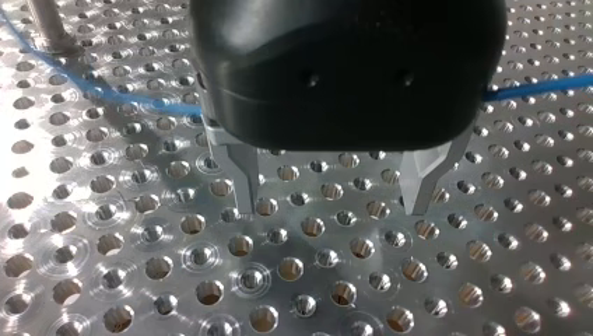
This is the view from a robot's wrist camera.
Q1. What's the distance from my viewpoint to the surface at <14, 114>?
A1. 18.6 centimeters.

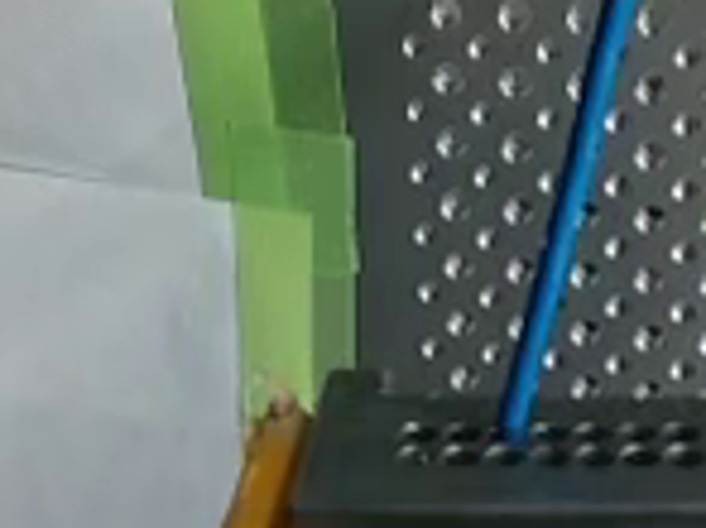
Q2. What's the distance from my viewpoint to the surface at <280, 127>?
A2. 44.6 centimeters.

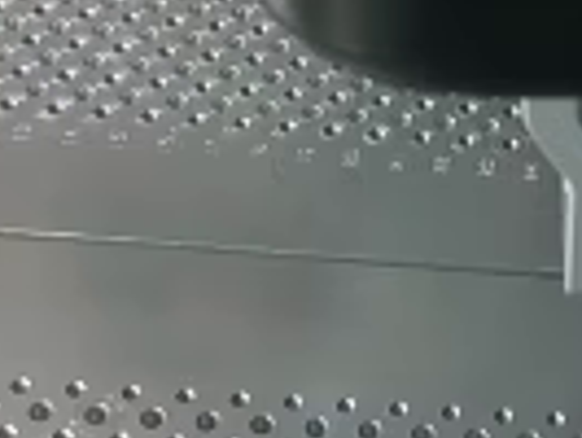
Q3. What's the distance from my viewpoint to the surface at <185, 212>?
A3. 57.0 centimeters.

